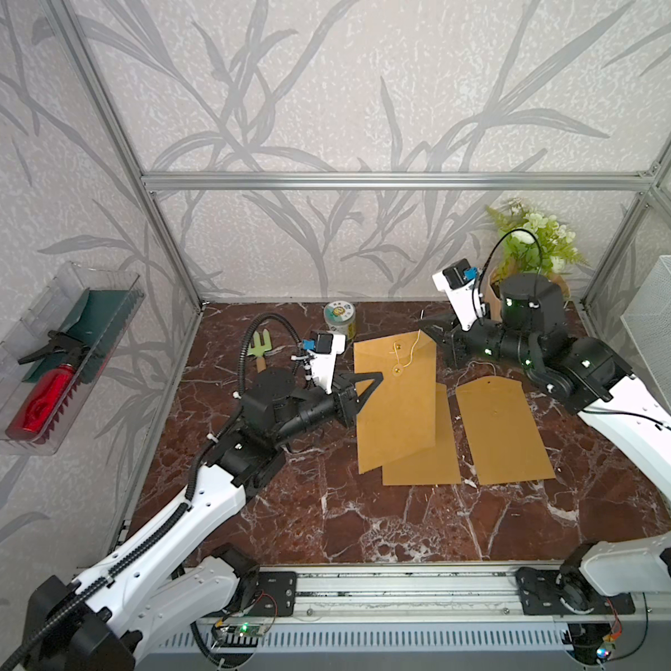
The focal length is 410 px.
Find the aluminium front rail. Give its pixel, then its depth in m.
(351, 595), 0.764 m
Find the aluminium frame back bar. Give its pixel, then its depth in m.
(606, 181), 0.955 m
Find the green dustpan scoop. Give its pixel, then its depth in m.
(83, 345), 0.678 m
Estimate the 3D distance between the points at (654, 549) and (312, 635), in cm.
56.0
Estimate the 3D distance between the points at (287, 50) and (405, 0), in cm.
23.1
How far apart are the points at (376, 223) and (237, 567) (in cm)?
81.7
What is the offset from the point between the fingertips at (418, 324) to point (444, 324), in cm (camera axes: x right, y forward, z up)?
3.0, -7.0, -0.2
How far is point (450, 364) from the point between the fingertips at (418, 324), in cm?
10.6
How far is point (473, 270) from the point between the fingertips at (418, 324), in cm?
15.4
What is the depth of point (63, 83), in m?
0.749
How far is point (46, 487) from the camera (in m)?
0.718
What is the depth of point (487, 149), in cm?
92.5
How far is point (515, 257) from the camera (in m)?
0.996
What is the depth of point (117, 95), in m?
0.832
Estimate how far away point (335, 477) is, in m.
0.891
